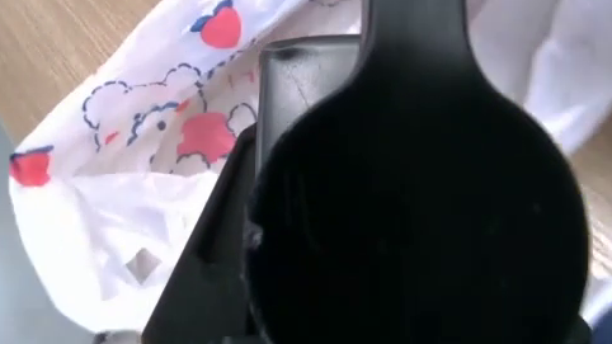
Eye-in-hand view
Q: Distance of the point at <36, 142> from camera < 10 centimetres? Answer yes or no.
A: No
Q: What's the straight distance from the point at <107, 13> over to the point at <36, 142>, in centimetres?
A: 18.0 centimetres
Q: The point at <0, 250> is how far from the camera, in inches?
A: 48.1 inches
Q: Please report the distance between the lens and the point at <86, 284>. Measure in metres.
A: 0.173 metres
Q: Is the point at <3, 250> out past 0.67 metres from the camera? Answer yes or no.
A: Yes
